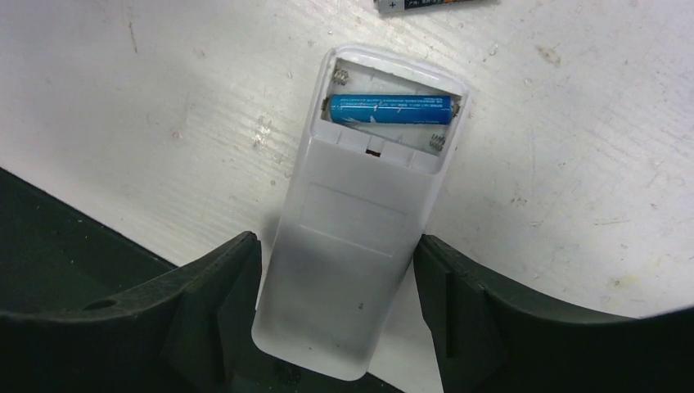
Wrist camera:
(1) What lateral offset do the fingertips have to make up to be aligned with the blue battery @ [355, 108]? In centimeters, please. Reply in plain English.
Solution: The off-center distance of the blue battery @ [355, 108] from the gripper centerline is 0.7 cm right.
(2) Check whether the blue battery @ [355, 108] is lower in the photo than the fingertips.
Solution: No.
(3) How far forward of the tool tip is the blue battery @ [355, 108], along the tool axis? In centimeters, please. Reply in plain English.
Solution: The approach-axis offset between the TCP and the blue battery @ [355, 108] is 2.4 cm.
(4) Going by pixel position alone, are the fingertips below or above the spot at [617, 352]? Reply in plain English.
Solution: The fingertips appear above the spot at [617, 352] in the image.
